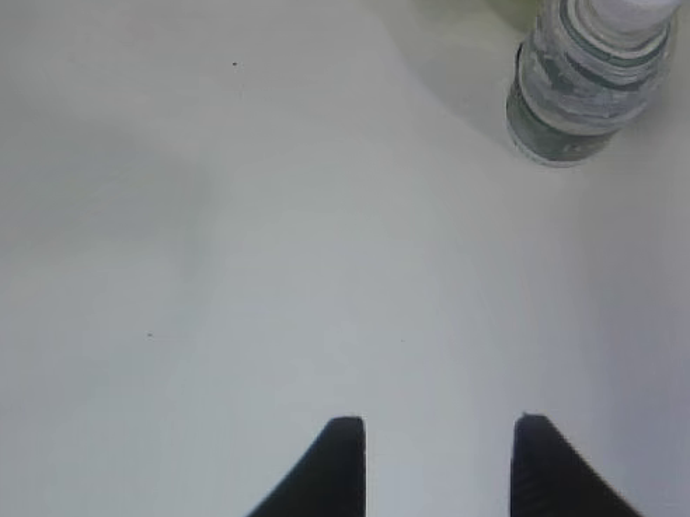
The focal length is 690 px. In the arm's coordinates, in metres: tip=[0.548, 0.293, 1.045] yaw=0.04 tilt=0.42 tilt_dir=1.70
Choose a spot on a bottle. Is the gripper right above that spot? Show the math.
Bottle: at (596, 52)
Where the gripper would land: (449, 369)
Gap right in the image ~ 0.052 m
Gap up in the image ~ 0.126 m
Image right, in the arm's axes = (cos(yaw), sin(yaw)) = (cos(0.04), sin(0.04)) = (0.999, 0.040)
Image up, in the arm's axes = (-sin(yaw), cos(yaw)) = (-0.040, 0.999)
Move = gap right * image right + gap up * image up = 0.052 * (0.999, 0.040) + 0.126 * (-0.040, 0.999) = (0.047, 0.128) m
Goal = tip + move = (0.548, 0.293) + (0.047, 0.128) = (0.595, 0.421) m
Distance to move = sqrt(0.047**2 + 0.128**2) = 0.136 m
Lined up (within 0.02 m)? 0.136 >= 0.02, so no
